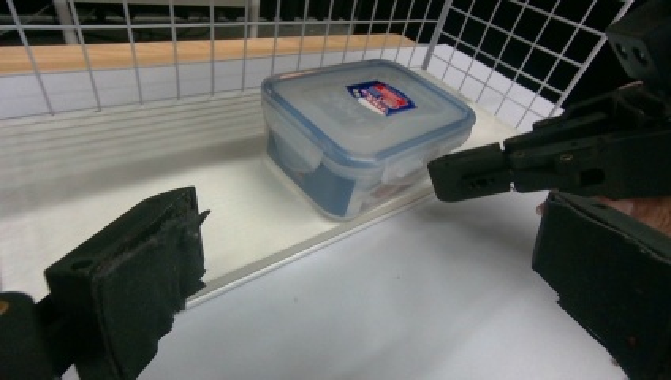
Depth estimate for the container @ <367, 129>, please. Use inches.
7.4 in.
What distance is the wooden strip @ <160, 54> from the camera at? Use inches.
13.2 in.
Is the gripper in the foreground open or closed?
The gripper is open.
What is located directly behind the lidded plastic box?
A wire grid panel stands behind the lidded plastic box.
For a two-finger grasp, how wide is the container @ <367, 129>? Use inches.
5.4 in.
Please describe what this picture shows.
The picture shows a clear plastic box with a blue-edged lid resting on a pale surface beside a wire grid, with black gripper parts visible in the foreground.
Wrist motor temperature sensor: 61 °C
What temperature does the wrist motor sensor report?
The wrist motor sensor reports a temperature of 61 °C.
